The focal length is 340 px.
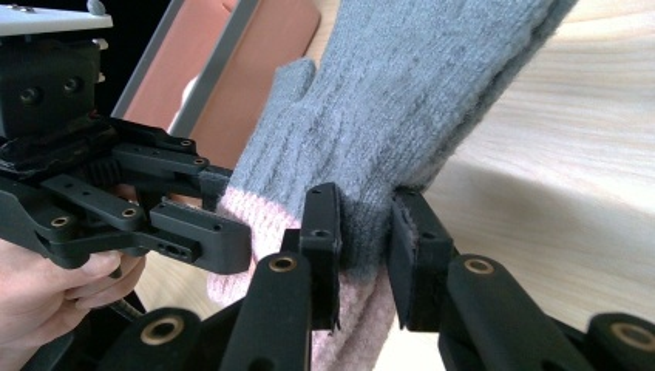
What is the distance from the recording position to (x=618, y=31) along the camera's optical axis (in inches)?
7.09

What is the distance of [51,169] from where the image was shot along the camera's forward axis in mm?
147

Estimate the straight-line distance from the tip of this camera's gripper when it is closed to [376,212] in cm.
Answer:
1.6

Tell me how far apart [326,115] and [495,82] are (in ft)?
0.194

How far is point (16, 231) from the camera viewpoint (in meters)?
0.132

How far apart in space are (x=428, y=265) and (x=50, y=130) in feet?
0.595

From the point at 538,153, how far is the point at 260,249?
157 millimetres

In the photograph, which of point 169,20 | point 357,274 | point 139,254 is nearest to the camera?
point 357,274

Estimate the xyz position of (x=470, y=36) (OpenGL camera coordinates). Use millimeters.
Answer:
(40, 42, -94)

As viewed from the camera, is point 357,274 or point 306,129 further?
point 306,129

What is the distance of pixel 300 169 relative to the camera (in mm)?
123

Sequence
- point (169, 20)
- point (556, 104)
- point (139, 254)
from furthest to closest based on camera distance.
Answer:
point (169, 20), point (556, 104), point (139, 254)

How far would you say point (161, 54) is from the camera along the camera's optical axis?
42.0 centimetres

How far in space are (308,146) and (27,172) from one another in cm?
12.2

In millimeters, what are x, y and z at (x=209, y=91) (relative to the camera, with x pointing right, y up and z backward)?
(-100, 80, -286)

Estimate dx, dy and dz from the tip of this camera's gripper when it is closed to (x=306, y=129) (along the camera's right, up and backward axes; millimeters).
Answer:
(-17, 29, -19)

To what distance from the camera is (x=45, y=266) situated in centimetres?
15.2

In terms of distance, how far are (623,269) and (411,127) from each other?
12.8 cm

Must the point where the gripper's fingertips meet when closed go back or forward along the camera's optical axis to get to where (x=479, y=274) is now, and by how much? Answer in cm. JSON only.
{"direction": "back", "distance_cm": 4.8}

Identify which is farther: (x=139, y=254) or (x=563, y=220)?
(x=563, y=220)

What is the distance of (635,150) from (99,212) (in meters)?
0.238

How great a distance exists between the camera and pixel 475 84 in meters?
0.092

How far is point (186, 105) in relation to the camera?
27.7 centimetres

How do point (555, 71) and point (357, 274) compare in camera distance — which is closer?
point (357, 274)

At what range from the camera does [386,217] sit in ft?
0.319

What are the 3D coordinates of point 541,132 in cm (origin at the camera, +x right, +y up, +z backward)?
(12.0, 3.0, -18.7)

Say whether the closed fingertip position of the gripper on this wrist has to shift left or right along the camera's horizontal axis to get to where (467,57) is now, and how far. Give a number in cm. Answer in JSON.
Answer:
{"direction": "right", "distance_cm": 3.0}
